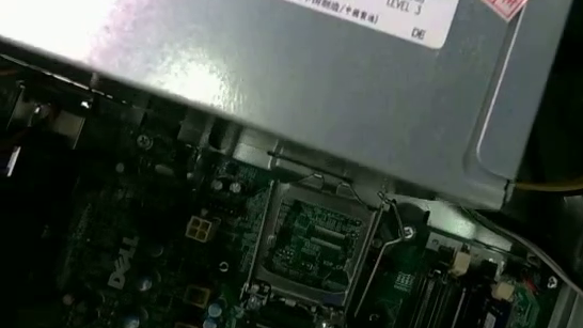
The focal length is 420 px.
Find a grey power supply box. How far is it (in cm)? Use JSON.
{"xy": [331, 30], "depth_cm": 6.2}
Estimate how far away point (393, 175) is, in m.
0.062
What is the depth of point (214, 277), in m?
0.201
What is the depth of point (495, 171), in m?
0.061
